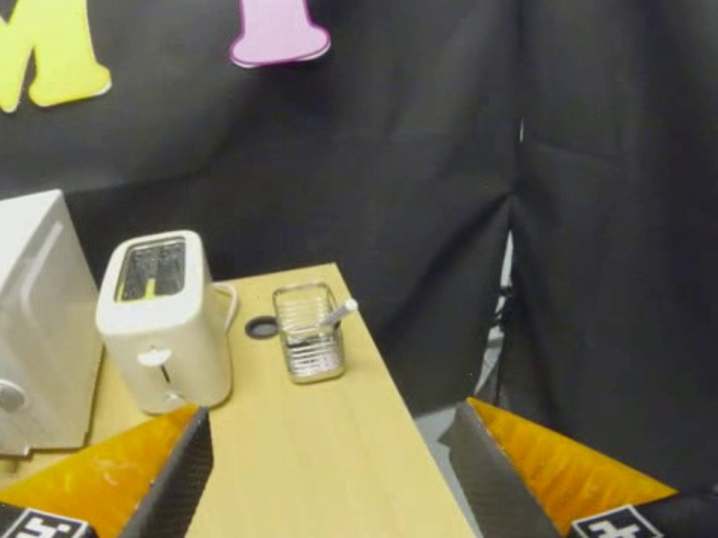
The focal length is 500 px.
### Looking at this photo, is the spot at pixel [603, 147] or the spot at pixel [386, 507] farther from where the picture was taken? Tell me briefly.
The spot at pixel [603, 147], I'd say.

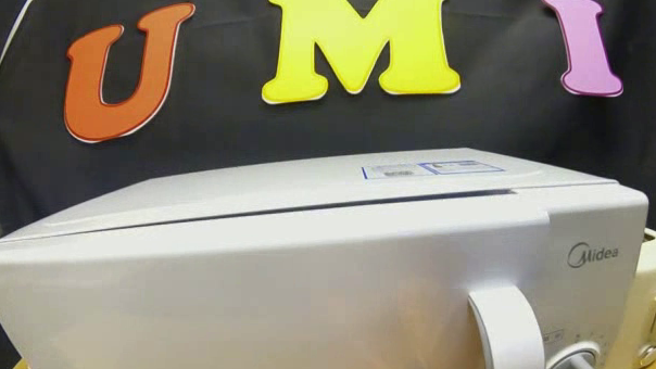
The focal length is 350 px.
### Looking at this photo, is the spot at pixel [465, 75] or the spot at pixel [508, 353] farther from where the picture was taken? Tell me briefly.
The spot at pixel [465, 75], I'd say.

